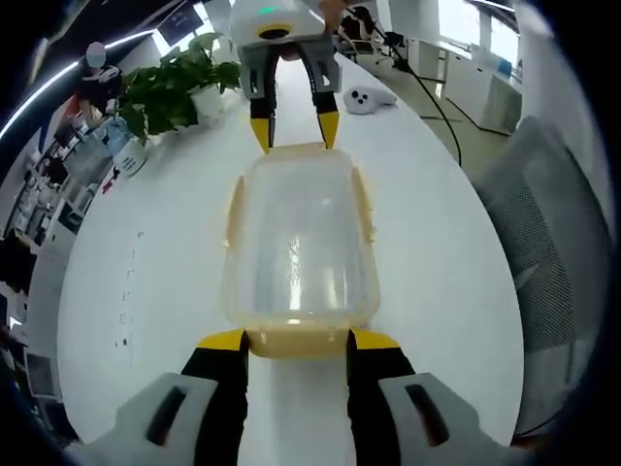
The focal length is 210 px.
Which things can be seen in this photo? A translucent container, two grippers with yellow tips, a white table, a potted plant, a mug, a black cable and a mesh chair.
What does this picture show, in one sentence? It shows two yellow-tipped grippers at opposite ends of a clear plastic container above a white table in an indoor workspace.
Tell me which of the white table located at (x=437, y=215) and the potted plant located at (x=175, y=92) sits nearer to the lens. The white table.
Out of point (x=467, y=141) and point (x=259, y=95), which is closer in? Point (x=259, y=95).
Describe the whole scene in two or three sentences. A gripper with yellow-tipped fingers is at a translucent plastic container over a white table, while another gripper with yellow tips is at the container's far end. A leafy green plant in a white pot stands toward the back left, and a grey mesh chair is on the right. The surroundings look like a bright indoor workspace.
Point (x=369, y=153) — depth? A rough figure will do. 12 inches.
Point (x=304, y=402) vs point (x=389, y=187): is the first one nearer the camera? Yes.
